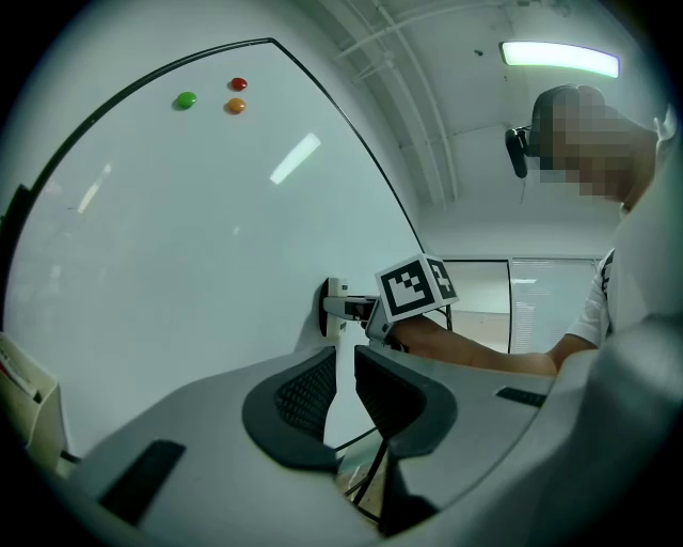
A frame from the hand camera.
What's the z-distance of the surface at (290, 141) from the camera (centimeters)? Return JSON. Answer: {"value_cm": 24.4}
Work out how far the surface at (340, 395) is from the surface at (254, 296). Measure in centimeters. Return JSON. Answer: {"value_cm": 32.3}
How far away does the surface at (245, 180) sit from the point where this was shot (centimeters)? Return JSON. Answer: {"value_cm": 19.4}
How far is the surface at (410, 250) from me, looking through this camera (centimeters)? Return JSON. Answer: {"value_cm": 69.0}
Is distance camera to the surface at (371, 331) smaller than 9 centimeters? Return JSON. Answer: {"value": false}
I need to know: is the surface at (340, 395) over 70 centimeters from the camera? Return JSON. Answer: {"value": false}
